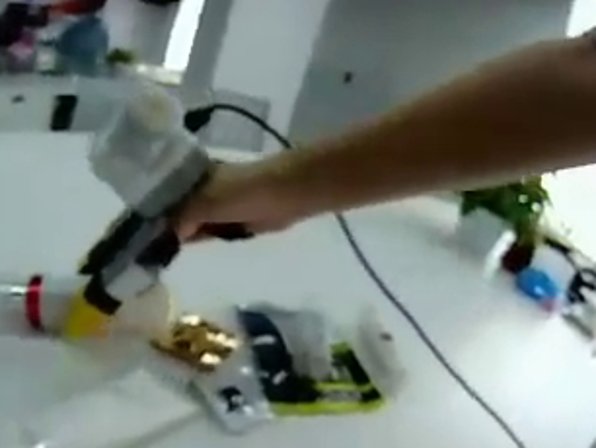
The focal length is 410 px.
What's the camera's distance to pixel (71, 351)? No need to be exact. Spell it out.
Eleven inches.
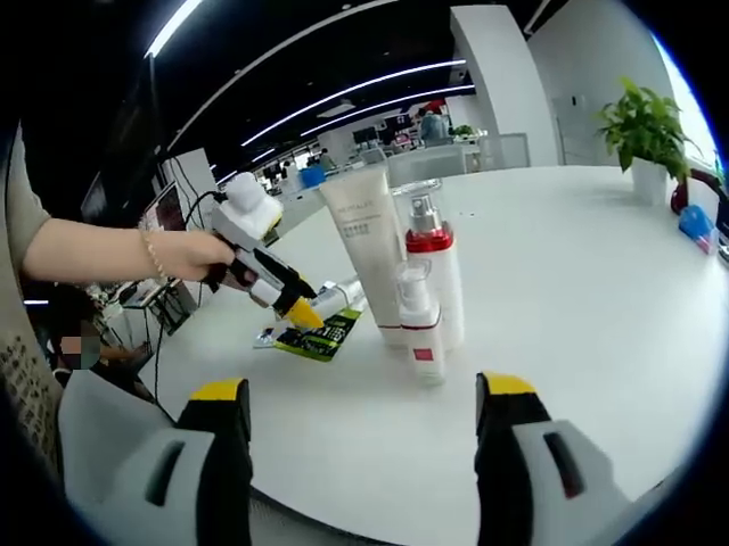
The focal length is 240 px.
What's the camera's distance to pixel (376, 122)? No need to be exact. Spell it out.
One hundred eighty-nine inches.
